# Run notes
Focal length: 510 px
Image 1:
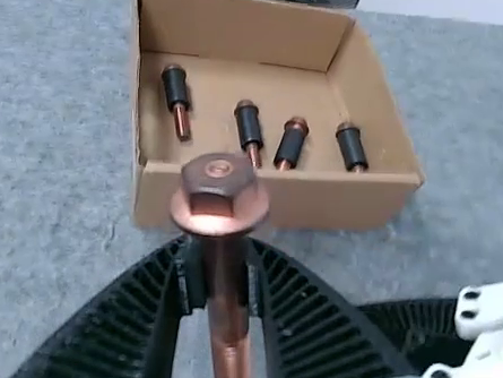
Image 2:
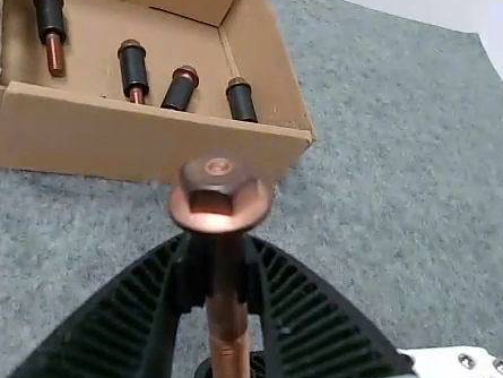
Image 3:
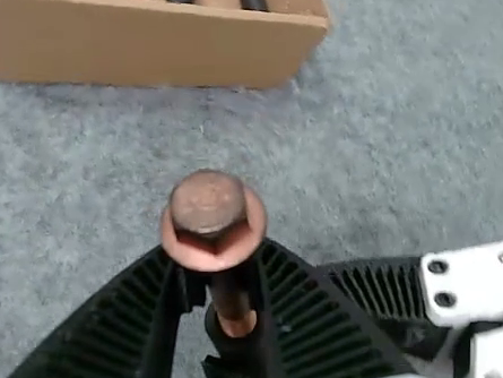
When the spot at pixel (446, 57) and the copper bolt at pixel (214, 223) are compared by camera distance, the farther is the spot at pixel (446, 57).
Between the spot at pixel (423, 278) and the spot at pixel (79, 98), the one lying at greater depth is the spot at pixel (79, 98).
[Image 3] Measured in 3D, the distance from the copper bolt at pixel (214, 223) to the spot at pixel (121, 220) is 6.8 in.
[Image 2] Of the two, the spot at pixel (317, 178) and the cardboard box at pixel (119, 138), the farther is the spot at pixel (317, 178).
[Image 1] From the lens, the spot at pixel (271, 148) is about 15.6 in away.
